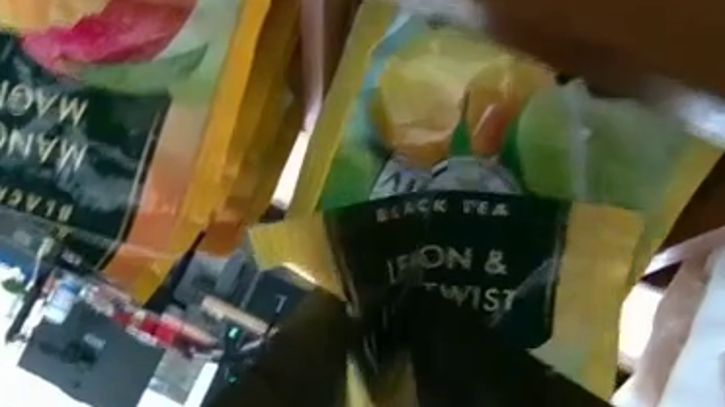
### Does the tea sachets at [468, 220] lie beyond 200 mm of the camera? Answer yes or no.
No.

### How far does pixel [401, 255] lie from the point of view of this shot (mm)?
Roughly 98 mm.

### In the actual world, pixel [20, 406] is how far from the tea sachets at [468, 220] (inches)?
It's about 170.6 in.

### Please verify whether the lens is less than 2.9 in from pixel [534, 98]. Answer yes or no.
No.

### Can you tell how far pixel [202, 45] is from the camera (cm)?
Estimated at 9.8 cm.

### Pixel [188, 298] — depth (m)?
Maybe 3.323 m.

